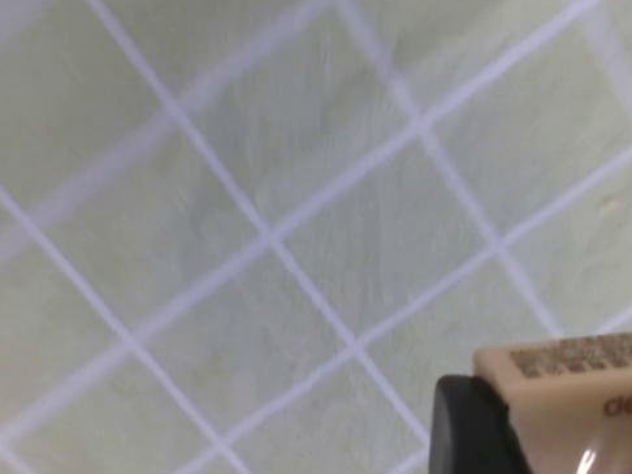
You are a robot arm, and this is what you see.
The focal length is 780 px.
Q1. Camera-to-point x=172, y=189 range?
A1. 7.9 in.

Q2. how far away is point x=154, y=319 from the camera in this shot
A2. 8.3 in.

Q3. So how far away from us is point x=480, y=43 in this picture?
A3. 7.8 in.

Q4. How far off is point x=310, y=93 from whoever took this picture?
A4. 7.8 in.

Q5. Give me the direct distance from point x=172, y=189 to point x=425, y=268.
A5. 2.8 in.

Q6. Can you measure point x=480, y=43 to point x=150, y=444?
A6. 5.5 in.

Q7. What distance is point x=301, y=60 from the camera at?
A7. 7.7 in.

Q8. Need depth of point x=425, y=268 from the camera.
A8. 8.5 in.

